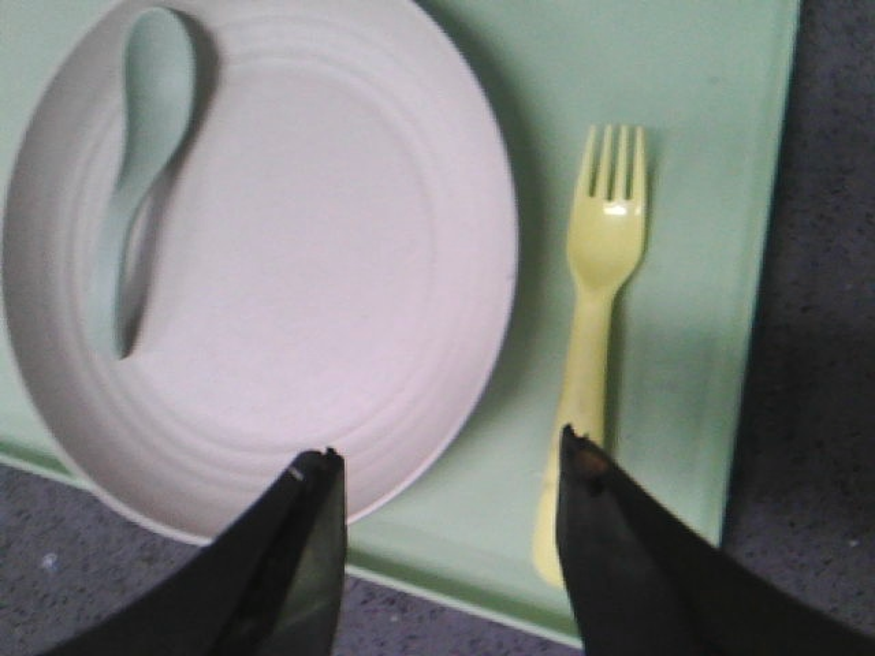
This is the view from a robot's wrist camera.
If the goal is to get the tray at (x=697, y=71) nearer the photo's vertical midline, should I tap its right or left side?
right

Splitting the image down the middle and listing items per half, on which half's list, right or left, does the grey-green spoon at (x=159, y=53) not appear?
right

